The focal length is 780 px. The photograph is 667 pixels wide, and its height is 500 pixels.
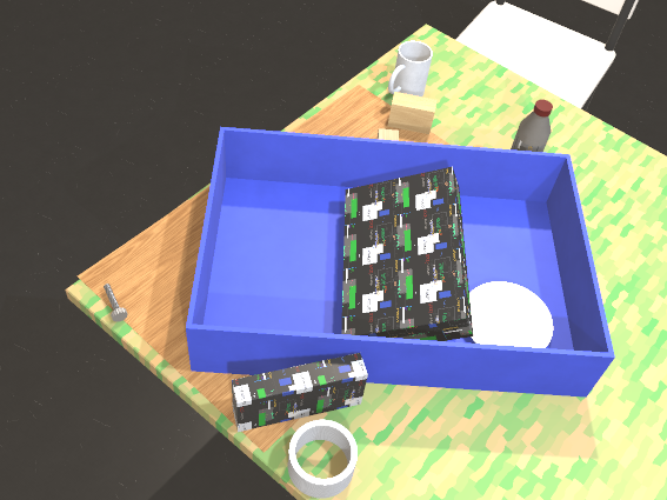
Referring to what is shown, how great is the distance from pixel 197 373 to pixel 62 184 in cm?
157.1

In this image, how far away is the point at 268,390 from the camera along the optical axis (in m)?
1.06

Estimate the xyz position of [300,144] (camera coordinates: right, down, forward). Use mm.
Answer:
(-56, -181, 1334)

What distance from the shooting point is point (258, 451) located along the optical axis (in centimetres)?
109.9

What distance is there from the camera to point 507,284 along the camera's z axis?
1.29m

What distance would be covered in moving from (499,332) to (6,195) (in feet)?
5.97

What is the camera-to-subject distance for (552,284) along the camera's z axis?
131.8 cm

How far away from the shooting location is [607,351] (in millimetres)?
1108

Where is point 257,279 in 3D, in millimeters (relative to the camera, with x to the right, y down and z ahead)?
(-124, 48, 1274)

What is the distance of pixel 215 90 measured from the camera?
286.3 centimetres

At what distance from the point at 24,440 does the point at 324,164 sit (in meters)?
1.18

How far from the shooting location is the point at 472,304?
4.147 feet

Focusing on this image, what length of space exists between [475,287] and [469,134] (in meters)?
0.37

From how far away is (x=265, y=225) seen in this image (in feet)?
4.41

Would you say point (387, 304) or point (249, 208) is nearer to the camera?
point (387, 304)

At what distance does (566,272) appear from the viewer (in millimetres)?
1299

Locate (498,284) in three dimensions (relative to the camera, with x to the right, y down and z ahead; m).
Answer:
(0.272, 0.056, 1.290)

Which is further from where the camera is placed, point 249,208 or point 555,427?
point 249,208

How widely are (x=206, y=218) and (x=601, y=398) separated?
66.3 cm

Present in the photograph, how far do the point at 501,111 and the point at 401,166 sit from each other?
0.34 meters
